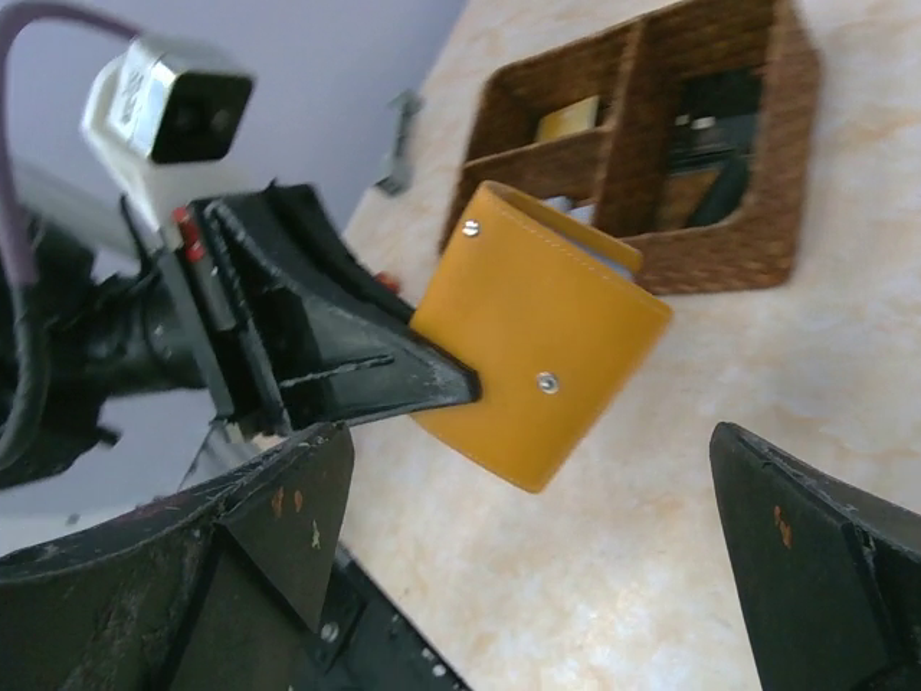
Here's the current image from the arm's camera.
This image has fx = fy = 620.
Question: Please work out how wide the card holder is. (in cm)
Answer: About 8.3 centimeters

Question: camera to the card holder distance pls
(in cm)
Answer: About 22.9 centimeters

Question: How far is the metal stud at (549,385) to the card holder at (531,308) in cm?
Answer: About 3.1 centimeters

